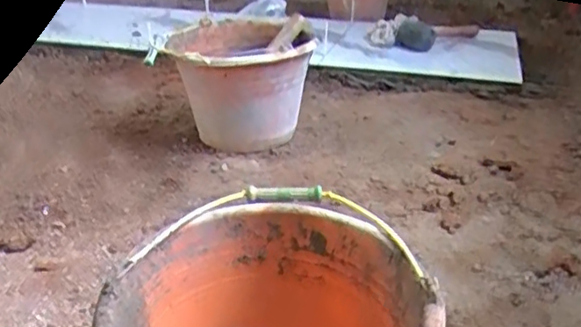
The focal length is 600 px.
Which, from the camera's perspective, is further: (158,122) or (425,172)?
(158,122)

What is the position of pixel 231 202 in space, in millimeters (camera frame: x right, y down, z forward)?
(-59, 39, 594)

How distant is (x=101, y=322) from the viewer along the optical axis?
0.45 meters

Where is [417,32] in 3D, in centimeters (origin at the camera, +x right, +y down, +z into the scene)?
(29.4, -30.4, 139.2)

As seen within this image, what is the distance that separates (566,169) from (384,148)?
1.096ft

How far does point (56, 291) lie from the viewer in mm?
760

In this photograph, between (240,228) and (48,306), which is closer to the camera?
(240,228)

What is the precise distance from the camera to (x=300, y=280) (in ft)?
2.04

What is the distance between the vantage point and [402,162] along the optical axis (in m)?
1.07

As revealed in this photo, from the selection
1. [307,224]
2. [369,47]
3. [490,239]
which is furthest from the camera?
[369,47]

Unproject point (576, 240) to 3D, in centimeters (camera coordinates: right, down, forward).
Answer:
(41.8, 11.2, 87.8)

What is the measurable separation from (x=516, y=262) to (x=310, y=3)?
1.36 meters

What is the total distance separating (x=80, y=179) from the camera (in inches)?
39.56

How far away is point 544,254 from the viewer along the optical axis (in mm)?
856

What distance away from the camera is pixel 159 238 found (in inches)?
21.49

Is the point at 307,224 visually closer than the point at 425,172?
Yes

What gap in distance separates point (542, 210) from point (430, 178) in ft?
0.60

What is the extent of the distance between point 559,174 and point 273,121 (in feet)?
1.67

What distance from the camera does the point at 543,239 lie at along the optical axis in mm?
886

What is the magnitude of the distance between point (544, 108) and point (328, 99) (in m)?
0.47

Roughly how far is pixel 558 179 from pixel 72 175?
0.84 m

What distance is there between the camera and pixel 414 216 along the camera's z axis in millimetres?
927

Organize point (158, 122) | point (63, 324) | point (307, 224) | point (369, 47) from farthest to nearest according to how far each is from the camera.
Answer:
point (369, 47), point (158, 122), point (63, 324), point (307, 224)
